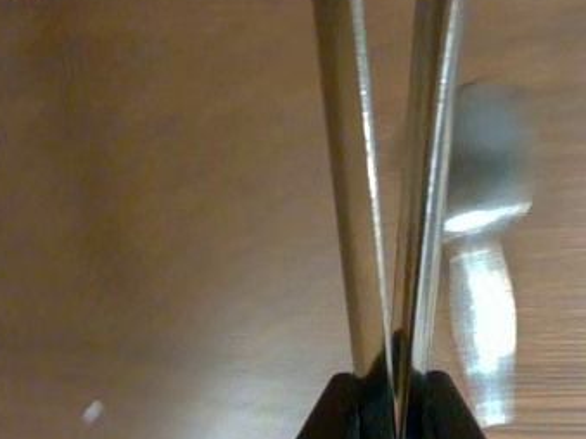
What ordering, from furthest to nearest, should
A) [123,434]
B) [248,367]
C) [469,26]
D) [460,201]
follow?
[123,434] > [248,367] > [460,201] > [469,26]

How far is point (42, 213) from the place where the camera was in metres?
0.217

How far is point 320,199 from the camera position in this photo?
0.190 m

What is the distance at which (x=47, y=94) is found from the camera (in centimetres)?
19.7

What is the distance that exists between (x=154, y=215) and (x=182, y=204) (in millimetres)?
11

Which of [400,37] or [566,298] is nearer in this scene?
[400,37]

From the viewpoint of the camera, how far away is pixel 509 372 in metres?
0.202

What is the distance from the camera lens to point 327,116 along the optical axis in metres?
0.178

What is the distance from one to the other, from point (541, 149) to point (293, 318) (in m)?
0.107

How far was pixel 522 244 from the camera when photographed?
0.592 ft

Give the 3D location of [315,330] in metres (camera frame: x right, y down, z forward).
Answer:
(0.009, 0.041, 0.212)

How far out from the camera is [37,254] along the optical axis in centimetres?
22.5

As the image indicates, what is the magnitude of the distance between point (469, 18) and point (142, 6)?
9.9cm

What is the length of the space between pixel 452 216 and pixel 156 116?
0.102 meters

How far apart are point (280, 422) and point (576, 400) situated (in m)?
0.117

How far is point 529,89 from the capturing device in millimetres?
160

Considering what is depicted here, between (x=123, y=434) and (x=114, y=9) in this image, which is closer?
(x=114, y=9)

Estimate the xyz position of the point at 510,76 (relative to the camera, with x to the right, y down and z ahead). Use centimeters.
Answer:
(6.5, -4.3, 16.0)

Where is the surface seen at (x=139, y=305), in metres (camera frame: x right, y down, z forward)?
(-0.056, 0.032, 0.224)

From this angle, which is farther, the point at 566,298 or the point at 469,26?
the point at 566,298

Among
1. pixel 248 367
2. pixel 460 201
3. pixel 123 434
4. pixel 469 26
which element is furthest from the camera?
pixel 123 434

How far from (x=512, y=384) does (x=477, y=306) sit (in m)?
0.038

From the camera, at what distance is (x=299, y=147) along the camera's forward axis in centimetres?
18.5
